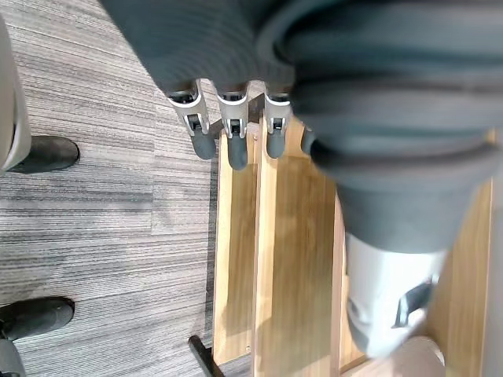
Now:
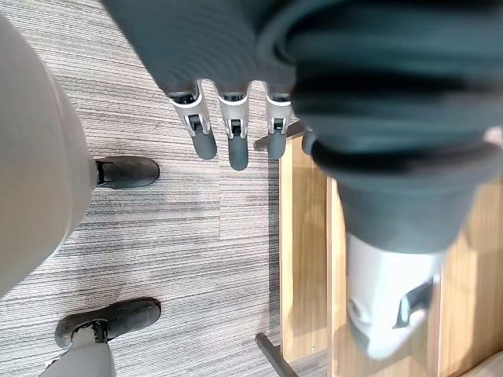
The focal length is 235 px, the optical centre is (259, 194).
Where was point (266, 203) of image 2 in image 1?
[206, 199]
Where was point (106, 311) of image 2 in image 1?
[4, 311]
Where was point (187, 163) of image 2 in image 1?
[115, 149]
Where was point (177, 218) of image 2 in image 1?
[99, 209]
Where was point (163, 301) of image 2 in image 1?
[77, 301]
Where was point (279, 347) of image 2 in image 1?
[211, 349]
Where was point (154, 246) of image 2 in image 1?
[69, 239]
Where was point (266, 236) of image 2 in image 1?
[206, 232]
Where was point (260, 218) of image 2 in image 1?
[199, 214]
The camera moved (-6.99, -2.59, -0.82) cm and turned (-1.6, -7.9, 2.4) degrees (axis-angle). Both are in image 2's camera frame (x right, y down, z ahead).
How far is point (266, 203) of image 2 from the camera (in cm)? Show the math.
In image 1: (206, 199)
Lens distortion: small
Without the rotation = (206, 199) rotated by (1.6, 7.9, -2.4) degrees = (239, 194)
Disparity in x = 239 - 266 = -27 px
Pixels from centre = 239 - 259 = -20 px
Depth = (focal length * move right - pixels from centre * move ahead) / disparity = (235 * (-6.99) - (-20) * (-0.82)) / (-27) = (-1642.65 - 16.4) / (-27) = -1659.05 / (-27) = 61.4 cm
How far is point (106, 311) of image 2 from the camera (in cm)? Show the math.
In image 1: (4, 311)
Lens distortion: too large to triangulate
Estimated depth ≈ 47.1 cm
